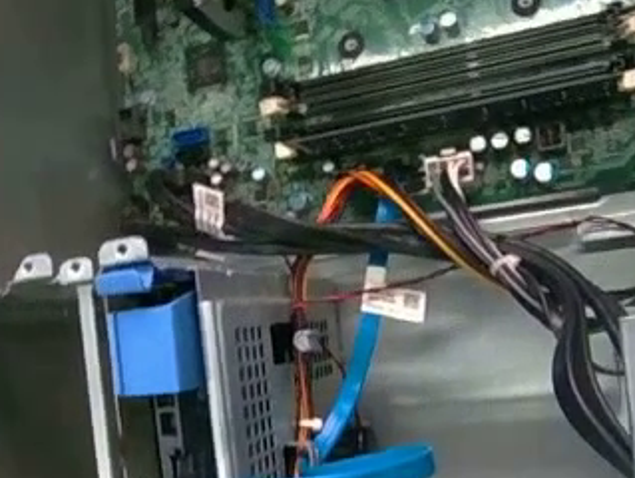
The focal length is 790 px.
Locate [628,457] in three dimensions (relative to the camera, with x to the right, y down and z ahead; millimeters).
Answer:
(87, 61, 221)

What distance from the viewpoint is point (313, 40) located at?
37.8 centimetres

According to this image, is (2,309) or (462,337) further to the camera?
(462,337)

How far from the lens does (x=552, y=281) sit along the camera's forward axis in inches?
10.98

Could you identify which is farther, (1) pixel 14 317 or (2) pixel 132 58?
(2) pixel 132 58

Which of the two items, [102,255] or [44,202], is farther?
[44,202]

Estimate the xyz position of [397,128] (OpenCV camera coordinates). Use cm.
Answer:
(3.3, -4.5, 34.2)

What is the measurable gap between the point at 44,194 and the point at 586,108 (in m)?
0.223

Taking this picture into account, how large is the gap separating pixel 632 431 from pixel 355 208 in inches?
7.25

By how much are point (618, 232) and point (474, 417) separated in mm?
101

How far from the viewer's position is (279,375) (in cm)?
29.5

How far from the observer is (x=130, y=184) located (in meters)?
0.399

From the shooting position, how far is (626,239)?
337 millimetres

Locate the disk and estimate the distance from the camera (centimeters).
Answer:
(188, 473), 23.8 centimeters

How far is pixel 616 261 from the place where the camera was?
0.341 meters

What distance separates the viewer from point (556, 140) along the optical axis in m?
0.335

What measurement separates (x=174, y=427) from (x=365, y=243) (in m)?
0.106

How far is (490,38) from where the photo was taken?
0.346m
